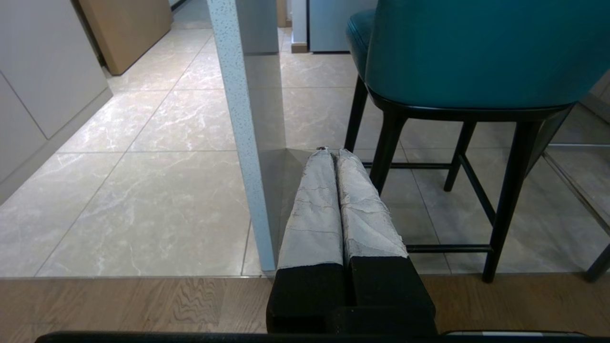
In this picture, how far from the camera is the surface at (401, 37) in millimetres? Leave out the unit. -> 464
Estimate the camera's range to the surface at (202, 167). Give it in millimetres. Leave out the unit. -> 1326
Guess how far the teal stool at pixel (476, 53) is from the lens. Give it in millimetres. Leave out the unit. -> 451
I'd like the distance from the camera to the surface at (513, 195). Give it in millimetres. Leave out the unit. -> 726
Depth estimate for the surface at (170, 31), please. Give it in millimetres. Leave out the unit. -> 2744
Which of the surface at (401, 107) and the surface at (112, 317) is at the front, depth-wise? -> surface at (401, 107)
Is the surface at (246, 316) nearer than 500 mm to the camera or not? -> No.
